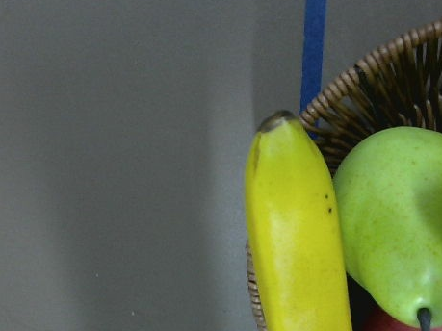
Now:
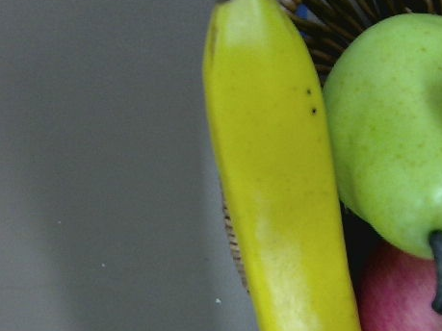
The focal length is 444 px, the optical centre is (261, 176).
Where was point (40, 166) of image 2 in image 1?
[85, 227]
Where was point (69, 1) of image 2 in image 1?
[123, 94]
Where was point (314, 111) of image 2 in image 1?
[330, 210]
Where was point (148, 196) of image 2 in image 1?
[177, 255]
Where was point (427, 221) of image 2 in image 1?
[415, 301]
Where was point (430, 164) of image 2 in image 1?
[418, 256]
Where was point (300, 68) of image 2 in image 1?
[321, 180]
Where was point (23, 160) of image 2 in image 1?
[70, 221]
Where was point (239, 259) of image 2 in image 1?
[259, 315]
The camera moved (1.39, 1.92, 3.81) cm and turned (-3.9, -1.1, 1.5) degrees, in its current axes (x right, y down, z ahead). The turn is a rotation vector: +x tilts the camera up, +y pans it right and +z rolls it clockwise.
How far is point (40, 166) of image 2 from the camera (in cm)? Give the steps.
Match in image 1: (85, 227)
Lens distortion: small
With the camera's turn undone = (85, 227) rotated by (3.9, 1.1, -1.5) degrees = (97, 201)
Disparity in x = 97 - 40 = 57 px
Pixels from centre = 97 - 261 = -164 px
Depth = (focal length × move right - pixels from centre × move ahead) / disparity = (444 × 1.39 - (-164) × 3.81) / 57 = (617.16 - (-624.84)) / 57 = 1242 / 57 = 21.8 cm
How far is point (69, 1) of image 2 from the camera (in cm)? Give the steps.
Match in image 1: (123, 94)
Lens distortion: small
With the camera's turn undone = (123, 94) rotated by (3.9, 1.1, -1.5) degrees = (128, 66)
Disparity in y = 66 - 1 = 65 px
Pixels from centre = 66 - 176 = -110 px
Depth = (focal length × move down - pixels from centre × move ahead) / disparity = (444 × 1.92 - (-110) × 3.81) / 65 = (852.48 - (-419.1)) / 65 = 1271.58 / 65 = 19.6 cm
